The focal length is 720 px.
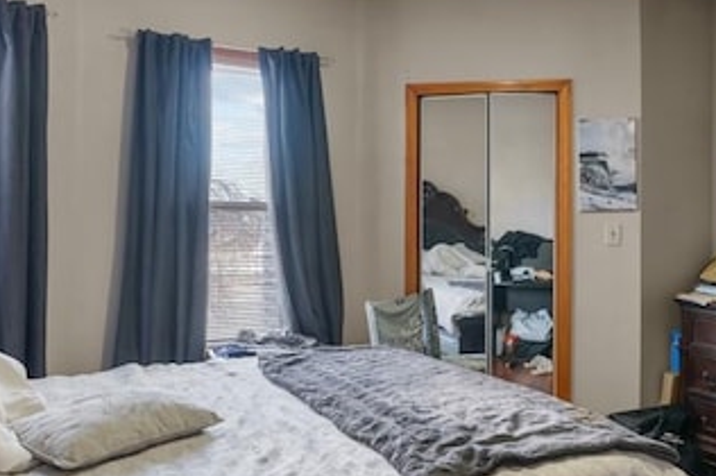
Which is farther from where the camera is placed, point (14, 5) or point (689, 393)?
point (689, 393)

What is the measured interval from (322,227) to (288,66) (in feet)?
2.72

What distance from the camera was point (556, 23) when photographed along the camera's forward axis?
12.0ft

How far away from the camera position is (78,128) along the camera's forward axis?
325cm

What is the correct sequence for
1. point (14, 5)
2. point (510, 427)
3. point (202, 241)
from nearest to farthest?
point (510, 427)
point (14, 5)
point (202, 241)

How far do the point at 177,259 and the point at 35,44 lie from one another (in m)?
1.07

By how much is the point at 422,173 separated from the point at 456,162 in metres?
0.19

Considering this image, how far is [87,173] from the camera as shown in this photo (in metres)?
3.28

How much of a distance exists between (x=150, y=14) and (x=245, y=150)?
77 centimetres

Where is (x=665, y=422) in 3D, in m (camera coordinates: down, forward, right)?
(0.88, 3.40, 1.47)

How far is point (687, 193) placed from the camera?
3.73m

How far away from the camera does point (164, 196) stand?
3.33m

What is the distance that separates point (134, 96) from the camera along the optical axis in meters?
3.31

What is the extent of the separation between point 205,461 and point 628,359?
2.57m

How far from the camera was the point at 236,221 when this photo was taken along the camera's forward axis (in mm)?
3653

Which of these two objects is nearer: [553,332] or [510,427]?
[510,427]

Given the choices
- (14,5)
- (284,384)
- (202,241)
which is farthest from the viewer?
(202,241)

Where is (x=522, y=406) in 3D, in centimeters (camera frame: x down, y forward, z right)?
(46, 196, 45)

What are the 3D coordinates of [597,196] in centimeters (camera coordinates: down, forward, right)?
(-22, 365, 124)

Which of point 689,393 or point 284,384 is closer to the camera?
point 284,384

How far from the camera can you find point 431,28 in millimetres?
3810

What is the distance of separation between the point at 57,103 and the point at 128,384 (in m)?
1.38

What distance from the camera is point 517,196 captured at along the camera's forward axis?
3.77 meters
